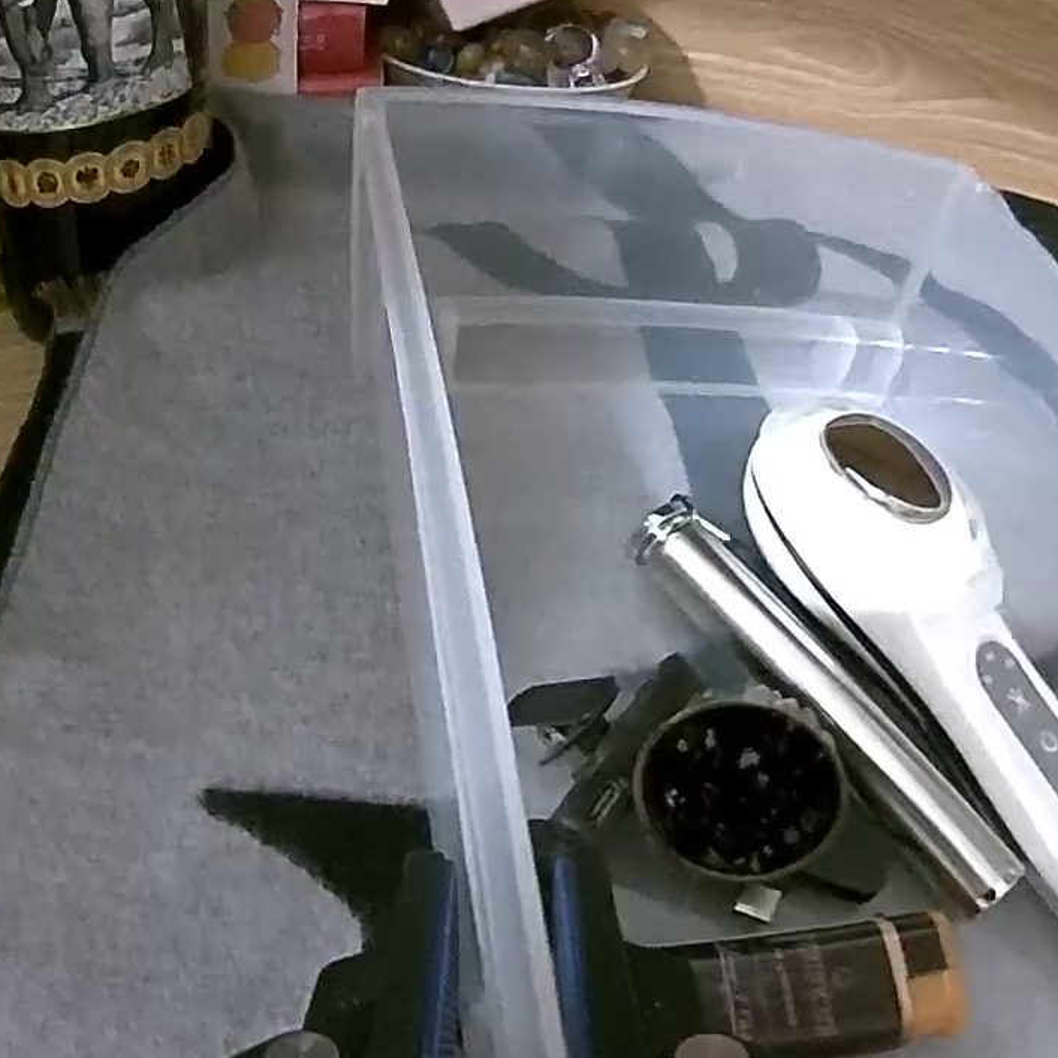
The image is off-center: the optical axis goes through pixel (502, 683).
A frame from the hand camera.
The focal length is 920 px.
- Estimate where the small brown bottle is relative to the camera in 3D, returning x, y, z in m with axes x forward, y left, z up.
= (0.136, -0.054, -0.054)
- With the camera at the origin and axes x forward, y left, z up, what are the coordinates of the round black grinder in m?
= (0.156, -0.040, -0.025)
